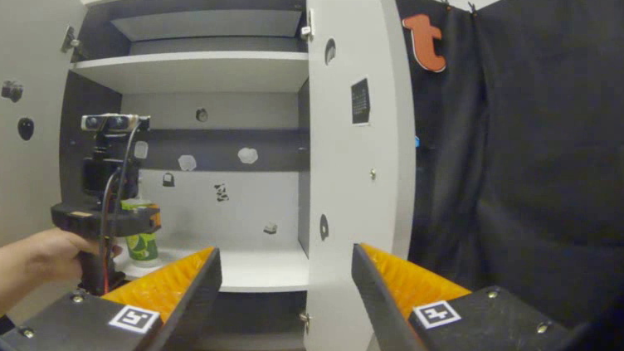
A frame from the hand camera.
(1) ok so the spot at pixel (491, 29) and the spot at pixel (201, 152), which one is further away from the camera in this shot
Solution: spot at pixel (491, 29)
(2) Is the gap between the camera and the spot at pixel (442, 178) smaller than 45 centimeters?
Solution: No
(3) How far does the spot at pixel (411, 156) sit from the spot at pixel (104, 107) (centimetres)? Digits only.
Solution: 66.2
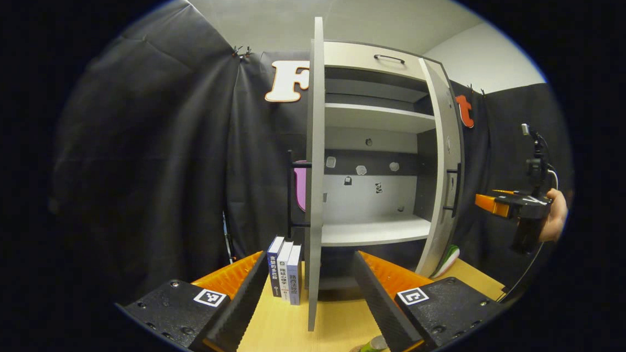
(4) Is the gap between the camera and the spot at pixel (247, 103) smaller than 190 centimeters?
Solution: Yes
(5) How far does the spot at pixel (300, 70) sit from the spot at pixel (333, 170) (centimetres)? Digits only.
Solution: 60.7
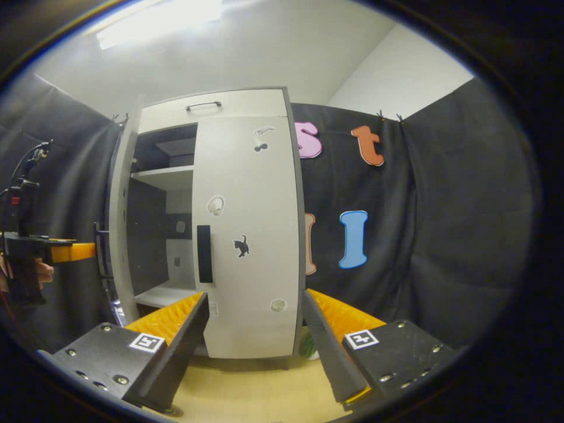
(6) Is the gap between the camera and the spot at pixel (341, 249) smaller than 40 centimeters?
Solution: No
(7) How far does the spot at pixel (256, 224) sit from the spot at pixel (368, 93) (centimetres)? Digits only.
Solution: 178.6
